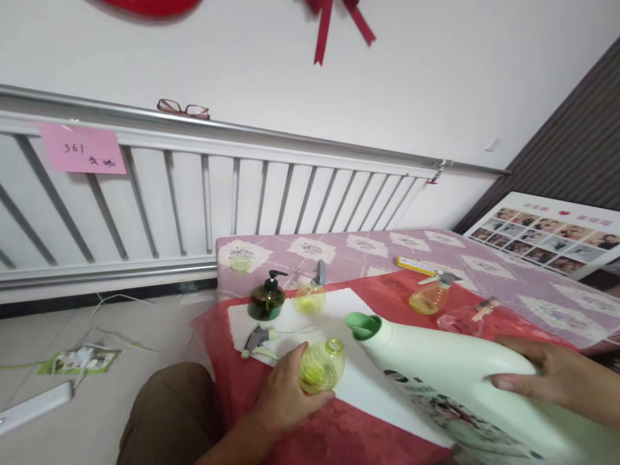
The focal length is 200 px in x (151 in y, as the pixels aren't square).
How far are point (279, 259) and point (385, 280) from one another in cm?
39.8

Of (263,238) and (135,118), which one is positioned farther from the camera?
(263,238)

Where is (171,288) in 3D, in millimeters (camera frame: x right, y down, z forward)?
(-720, 388, 999)

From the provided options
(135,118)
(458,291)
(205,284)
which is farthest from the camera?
(205,284)

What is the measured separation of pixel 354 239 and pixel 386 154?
531 millimetres

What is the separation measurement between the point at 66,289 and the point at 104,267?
22.2 cm

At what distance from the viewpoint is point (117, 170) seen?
20.36 inches

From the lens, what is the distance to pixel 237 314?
48.0 cm

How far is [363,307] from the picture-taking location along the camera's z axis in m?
0.580

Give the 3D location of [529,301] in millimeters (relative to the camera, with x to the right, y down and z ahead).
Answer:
(804, 336, 814)

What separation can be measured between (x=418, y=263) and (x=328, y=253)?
1.230 feet

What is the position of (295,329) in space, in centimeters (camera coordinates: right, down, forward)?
(-3.5, 29.7, 46.7)

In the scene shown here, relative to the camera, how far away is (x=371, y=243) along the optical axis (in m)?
1.040

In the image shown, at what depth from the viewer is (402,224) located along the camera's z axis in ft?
4.366

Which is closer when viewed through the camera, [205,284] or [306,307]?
[306,307]

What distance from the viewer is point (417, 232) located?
51.72 inches

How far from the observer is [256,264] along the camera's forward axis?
0.695 metres

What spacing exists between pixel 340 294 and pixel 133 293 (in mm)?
1007

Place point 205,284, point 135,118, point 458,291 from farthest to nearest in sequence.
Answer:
point 205,284 → point 458,291 → point 135,118

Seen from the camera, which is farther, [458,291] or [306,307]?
[458,291]

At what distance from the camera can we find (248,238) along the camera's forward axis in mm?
863

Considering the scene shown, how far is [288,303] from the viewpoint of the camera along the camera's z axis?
0.546 metres

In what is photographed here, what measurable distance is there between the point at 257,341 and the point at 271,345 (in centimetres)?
3.0
